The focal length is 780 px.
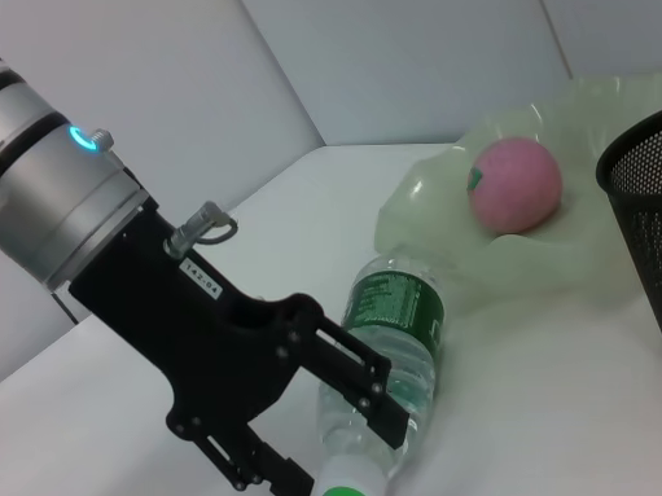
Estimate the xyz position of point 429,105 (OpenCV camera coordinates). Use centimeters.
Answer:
(9.6, -13.9, 76.6)

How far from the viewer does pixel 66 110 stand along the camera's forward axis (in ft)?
2.796

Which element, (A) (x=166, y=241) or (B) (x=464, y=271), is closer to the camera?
(A) (x=166, y=241)

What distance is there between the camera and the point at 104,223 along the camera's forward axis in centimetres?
31.5

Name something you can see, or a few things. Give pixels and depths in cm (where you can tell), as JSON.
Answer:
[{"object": "pink peach", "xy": [516, 184], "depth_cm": 51.3}, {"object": "green fruit plate", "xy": [535, 262], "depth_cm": 43.5}, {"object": "clear bottle", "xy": [391, 347]}]

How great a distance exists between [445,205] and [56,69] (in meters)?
0.482

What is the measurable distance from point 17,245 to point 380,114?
22.61 inches

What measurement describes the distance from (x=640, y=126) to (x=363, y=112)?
0.531 meters

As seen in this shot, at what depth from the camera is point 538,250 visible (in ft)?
1.391

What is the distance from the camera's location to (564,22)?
1.891 feet

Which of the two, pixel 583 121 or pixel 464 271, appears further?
pixel 583 121

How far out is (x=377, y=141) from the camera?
885 mm

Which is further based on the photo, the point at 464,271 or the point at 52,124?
the point at 464,271

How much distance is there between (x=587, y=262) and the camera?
0.435 m

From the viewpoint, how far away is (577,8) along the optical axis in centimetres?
56.0

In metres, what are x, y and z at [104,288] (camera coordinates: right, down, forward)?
(-0.093, 0.017, 0.326)

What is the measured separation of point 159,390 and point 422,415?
0.287 metres

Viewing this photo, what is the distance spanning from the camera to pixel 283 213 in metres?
0.842
